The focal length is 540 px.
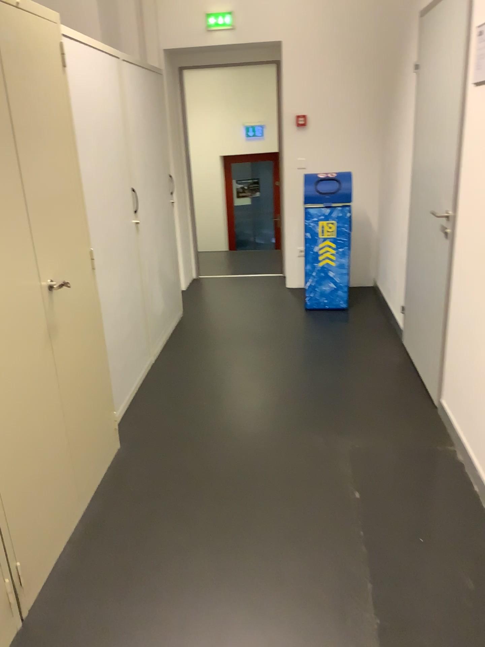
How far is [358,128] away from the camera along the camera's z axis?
4.62 metres

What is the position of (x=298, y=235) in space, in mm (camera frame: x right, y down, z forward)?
(508, -730, 4801)

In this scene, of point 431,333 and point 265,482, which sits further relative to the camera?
point 431,333

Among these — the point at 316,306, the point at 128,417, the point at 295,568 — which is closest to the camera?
the point at 295,568

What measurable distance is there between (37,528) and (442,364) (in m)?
2.04

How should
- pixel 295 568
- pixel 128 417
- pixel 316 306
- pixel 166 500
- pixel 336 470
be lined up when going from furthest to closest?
pixel 316 306 > pixel 128 417 > pixel 336 470 > pixel 166 500 > pixel 295 568

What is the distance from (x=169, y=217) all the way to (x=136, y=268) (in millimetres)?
1201

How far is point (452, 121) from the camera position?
8.18ft

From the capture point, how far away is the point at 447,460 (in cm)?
243

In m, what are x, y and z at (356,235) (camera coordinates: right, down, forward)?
(1.06, -0.75, 4.97)

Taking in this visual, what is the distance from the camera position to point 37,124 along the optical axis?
1785 mm

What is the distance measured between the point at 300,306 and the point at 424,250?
1.53 meters

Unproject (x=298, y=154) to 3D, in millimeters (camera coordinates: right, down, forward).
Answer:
(501, -1435, 4734)

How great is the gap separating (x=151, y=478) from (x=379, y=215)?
3.34 metres

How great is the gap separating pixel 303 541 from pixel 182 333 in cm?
232

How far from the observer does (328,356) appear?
3590 mm

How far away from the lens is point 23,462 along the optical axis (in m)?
1.67

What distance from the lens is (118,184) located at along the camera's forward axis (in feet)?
9.36

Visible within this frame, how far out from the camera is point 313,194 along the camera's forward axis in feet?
13.8

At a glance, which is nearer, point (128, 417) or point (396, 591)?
point (396, 591)

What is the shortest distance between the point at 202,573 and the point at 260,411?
3.75 feet

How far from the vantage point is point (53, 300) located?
6.26ft

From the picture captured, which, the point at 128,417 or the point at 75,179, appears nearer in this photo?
the point at 75,179
